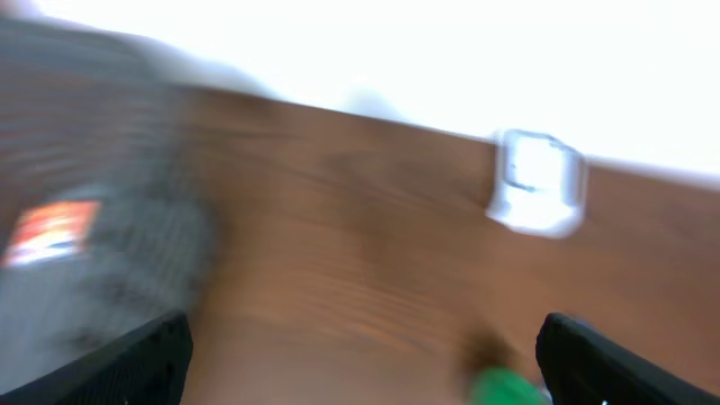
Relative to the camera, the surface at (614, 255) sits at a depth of 0.540 m.
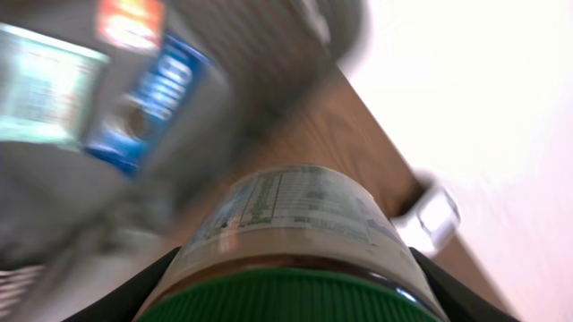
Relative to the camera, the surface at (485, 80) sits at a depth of 0.442 m.
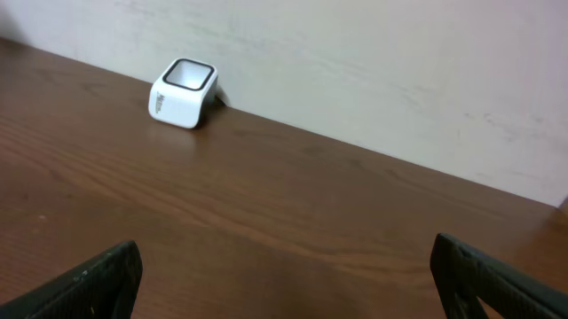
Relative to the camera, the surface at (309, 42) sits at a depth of 0.538 m.
